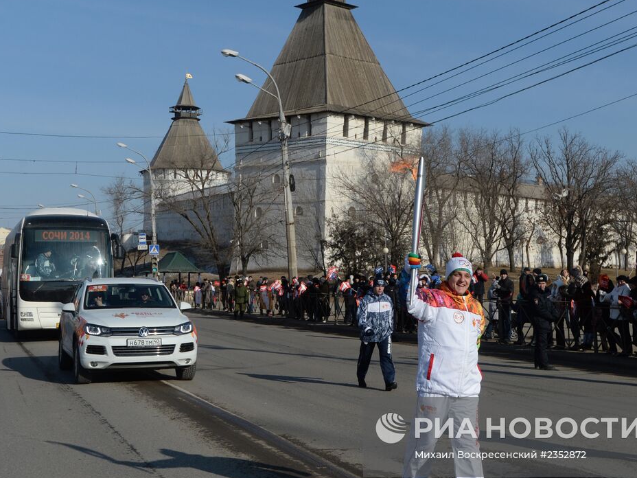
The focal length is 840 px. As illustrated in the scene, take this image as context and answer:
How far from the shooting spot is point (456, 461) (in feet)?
18.6

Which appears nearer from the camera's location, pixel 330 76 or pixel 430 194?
pixel 430 194

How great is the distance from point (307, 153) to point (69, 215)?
56395 mm

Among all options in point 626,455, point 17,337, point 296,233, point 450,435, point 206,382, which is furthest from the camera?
point 296,233

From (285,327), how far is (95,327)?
62.5ft

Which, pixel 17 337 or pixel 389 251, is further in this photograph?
pixel 389 251

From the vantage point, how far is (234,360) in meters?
17.9

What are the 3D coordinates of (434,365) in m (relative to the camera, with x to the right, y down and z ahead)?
(0.80, 0.87, 5.78)

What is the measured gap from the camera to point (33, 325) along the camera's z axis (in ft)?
73.0

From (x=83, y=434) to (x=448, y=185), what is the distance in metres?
51.6

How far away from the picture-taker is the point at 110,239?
2378 cm

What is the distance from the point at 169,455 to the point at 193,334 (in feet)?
18.5

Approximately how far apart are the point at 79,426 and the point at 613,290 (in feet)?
41.8

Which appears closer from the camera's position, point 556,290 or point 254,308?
point 556,290

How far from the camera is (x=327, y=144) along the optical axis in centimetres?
7752

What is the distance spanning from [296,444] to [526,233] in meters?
69.9

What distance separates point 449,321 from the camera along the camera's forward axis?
19.0 feet

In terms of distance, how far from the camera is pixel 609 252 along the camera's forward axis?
66397 mm

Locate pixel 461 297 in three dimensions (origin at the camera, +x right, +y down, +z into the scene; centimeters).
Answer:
(101, 41, 590)

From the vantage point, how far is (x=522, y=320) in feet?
67.0

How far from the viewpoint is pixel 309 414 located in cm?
1059

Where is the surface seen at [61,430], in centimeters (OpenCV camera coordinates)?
(-287, 214, 965)

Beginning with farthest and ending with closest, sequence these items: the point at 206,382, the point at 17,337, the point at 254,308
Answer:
the point at 254,308 → the point at 17,337 → the point at 206,382
